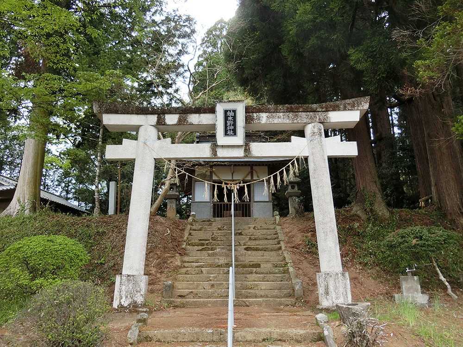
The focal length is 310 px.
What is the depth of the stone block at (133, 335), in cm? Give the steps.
Edges: (137, 322), (130, 345)
Actual span ~ 35.5 cm
Span in pixels = sqrt((137 - 130)**2 + (345 - 322)**2) = 24 px
Depth = focal length * actual span / span in pixels = 310 * 35.5 / 24 = 458.5 cm
